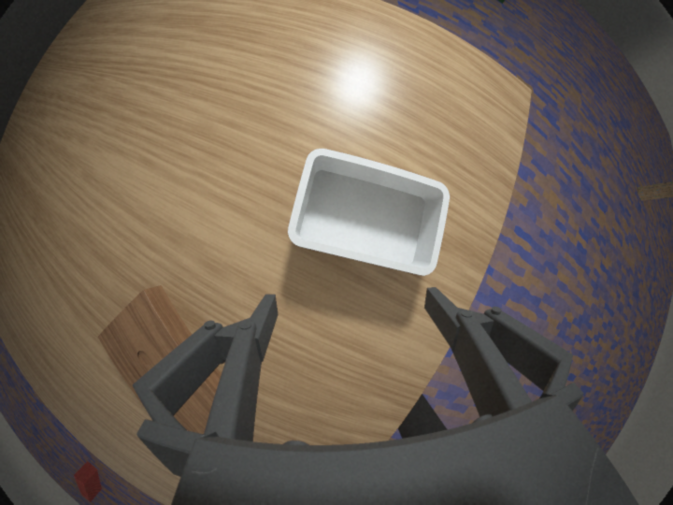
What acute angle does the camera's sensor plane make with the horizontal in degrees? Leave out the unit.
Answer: 4
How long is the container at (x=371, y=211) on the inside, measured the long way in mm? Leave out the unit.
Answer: 124
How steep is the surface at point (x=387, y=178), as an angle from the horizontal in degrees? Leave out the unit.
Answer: 90
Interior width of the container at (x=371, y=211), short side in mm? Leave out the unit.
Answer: 76
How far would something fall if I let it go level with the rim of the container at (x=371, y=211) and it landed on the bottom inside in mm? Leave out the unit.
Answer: 46
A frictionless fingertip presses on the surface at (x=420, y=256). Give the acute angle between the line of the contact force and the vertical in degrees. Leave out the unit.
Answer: 90
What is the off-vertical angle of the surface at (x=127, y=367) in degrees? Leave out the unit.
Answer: 90
